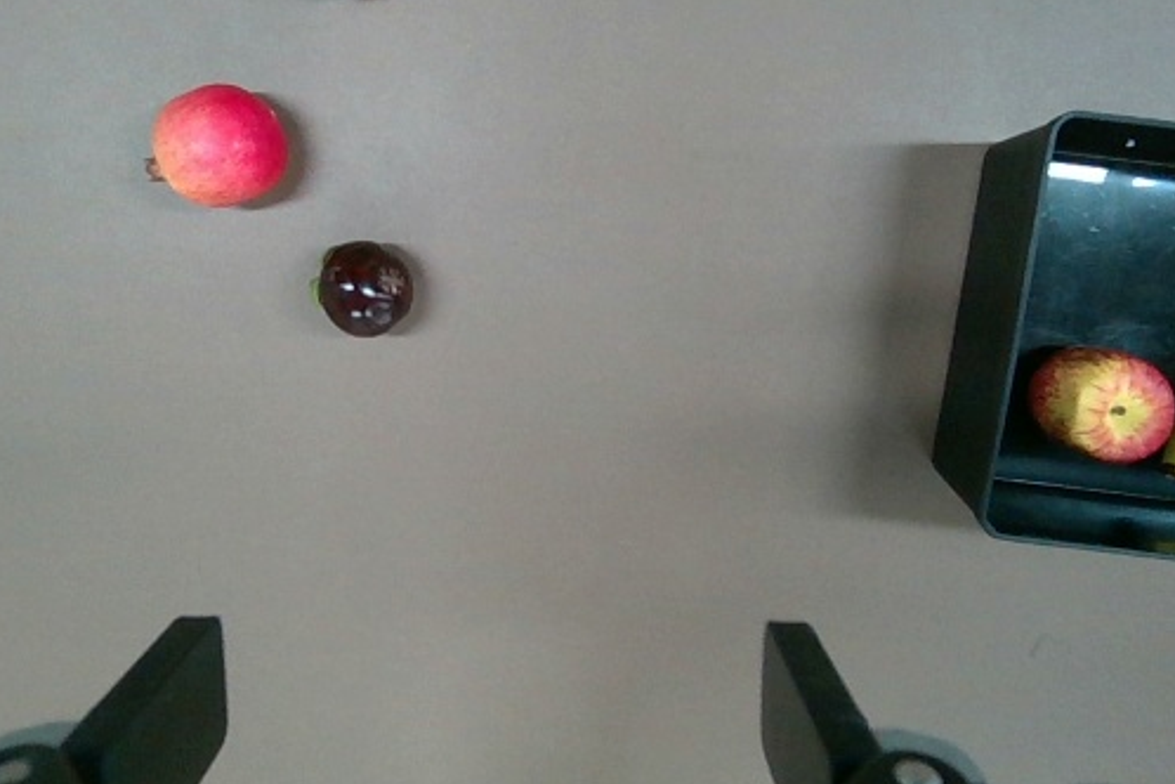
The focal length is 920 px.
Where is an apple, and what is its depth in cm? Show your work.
Location: (1100, 400)
Opposite edges: (1080, 449), (1124, 353)
Size in the image = √((1124 − 1080)² + (449 − 353)²) = 106 px
Actual size ≈ 6.5 cm
Depth = focal length × actual size / size in the image = 920 × 6.5 / 106 = 56.4 cm
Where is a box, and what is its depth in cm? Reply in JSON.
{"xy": [1095, 251], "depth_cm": 59.7}
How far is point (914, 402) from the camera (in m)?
0.615
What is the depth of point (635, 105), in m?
0.596
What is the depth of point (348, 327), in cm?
57.5
